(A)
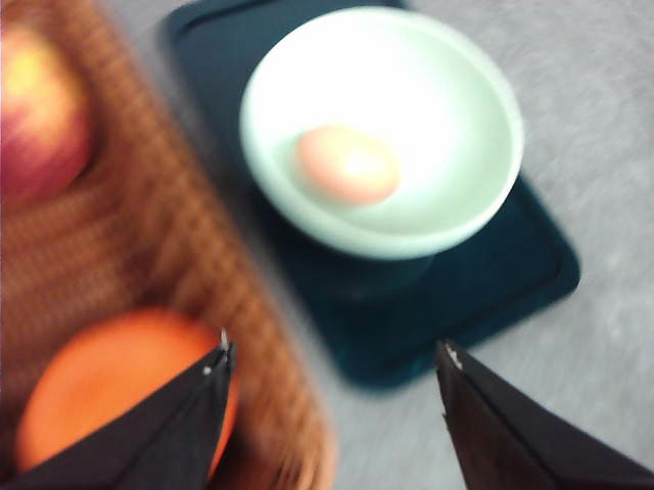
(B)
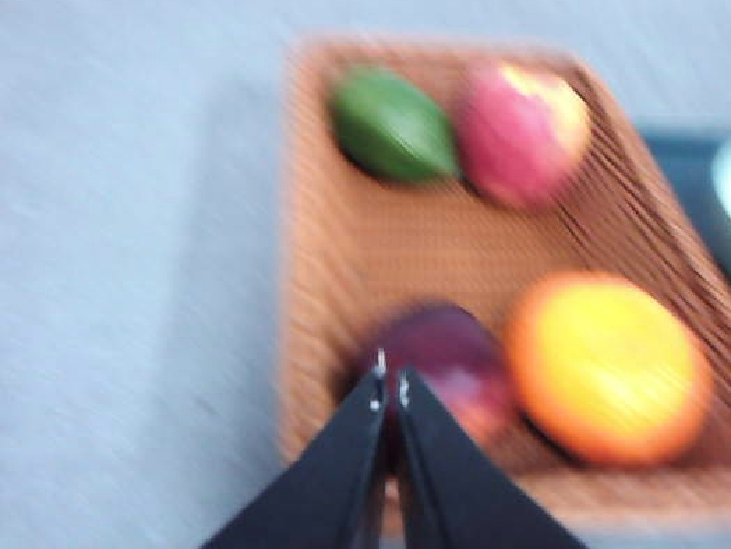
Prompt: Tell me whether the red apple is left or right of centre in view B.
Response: Right

